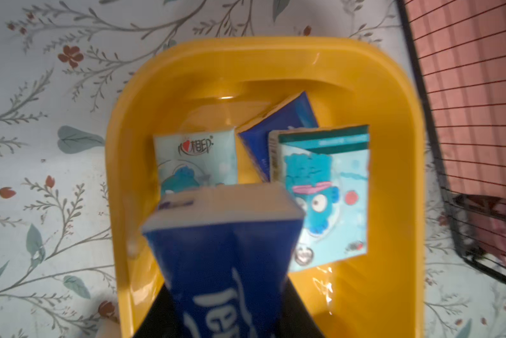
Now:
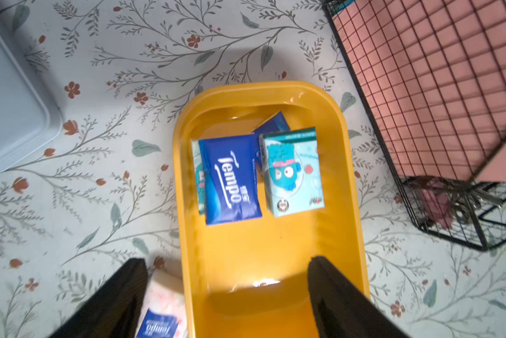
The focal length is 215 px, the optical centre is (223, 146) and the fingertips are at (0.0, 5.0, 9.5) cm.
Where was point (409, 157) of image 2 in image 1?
[469, 169]
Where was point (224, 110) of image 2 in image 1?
[210, 85]
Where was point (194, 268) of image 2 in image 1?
out of view
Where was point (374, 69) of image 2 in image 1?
[455, 31]
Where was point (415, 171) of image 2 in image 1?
[474, 189]
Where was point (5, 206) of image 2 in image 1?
out of view
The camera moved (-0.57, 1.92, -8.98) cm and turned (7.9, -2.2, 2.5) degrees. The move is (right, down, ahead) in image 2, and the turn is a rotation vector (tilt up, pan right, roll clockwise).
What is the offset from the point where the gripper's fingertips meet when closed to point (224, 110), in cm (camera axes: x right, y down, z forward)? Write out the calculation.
Same point in image 1: (210, 85)
Lens distortion: small
Corrected for the turn = (210, 85) rotated by (-7.9, 2.2, -2.5) degrees = (217, 117)
Disparity in x = 217 − 224 = -7 px, too small to triangulate
Depth by eye ≈ 23.8 cm
Right of the camera ≈ 0.1 cm
Down from the camera ≈ -3.7 cm
Offset = (right, down, depth) − fingertips = (0.1, -3.7, 23.8) − (0.0, 5.0, 9.5) = (0.1, -8.7, 14.3) cm
Between the fingers? no
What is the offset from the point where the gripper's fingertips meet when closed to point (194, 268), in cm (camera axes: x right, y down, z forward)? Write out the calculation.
Same point in image 1: out of view, so can't triangulate
Depth by eye ≈ 19.6 cm
Right of the camera ≈ -2.7 cm
Down from the camera ≈ 10.4 cm
Offset = (right, down, depth) − fingertips = (-2.7, 10.4, 19.6) − (0.0, 5.0, 9.5) = (-2.7, 5.4, 10.1) cm
Between the fingers? no
